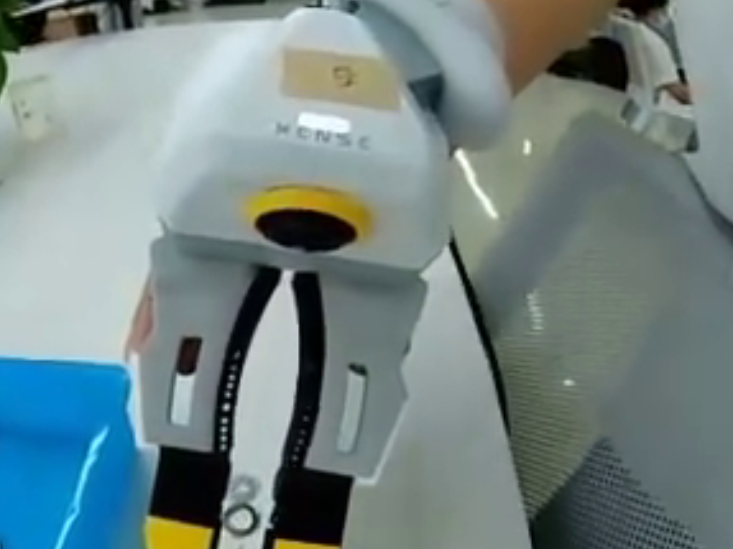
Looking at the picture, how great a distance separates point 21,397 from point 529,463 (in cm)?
29.9

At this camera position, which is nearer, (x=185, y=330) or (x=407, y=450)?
(x=185, y=330)

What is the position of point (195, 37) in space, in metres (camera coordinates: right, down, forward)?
(-0.416, -0.642, 1.283)

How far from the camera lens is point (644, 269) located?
0.291 m

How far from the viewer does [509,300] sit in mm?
386

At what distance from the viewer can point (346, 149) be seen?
0.105 m

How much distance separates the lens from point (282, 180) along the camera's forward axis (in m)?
0.107

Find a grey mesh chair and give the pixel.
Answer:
[693,517]

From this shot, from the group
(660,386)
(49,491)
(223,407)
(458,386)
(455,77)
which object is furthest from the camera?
(458,386)

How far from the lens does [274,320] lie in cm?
35.4

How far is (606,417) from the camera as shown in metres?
0.291

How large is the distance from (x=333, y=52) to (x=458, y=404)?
9.38 inches

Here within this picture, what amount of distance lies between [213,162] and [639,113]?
7.593 ft

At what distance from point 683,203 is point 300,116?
260 millimetres

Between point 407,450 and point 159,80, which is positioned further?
point 159,80

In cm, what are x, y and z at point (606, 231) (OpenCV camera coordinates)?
(15.5, -3.0, 32.1)

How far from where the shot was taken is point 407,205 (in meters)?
0.115

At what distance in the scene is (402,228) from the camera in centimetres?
12.4
